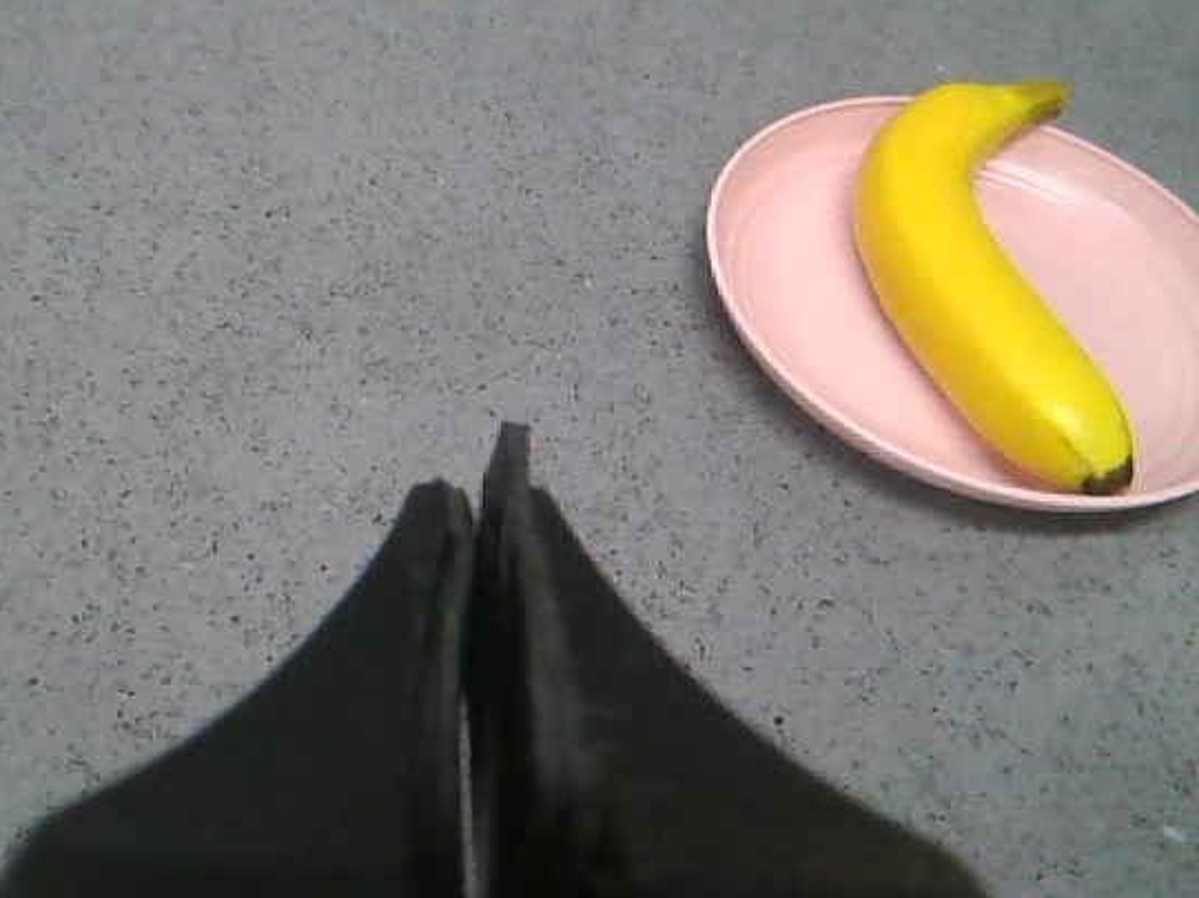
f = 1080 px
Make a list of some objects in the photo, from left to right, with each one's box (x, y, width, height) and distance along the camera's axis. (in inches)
1. pink plate: [707, 98, 492, 414], 17.0 in
2. yellow banana: [855, 80, 278, 414], 14.5 in

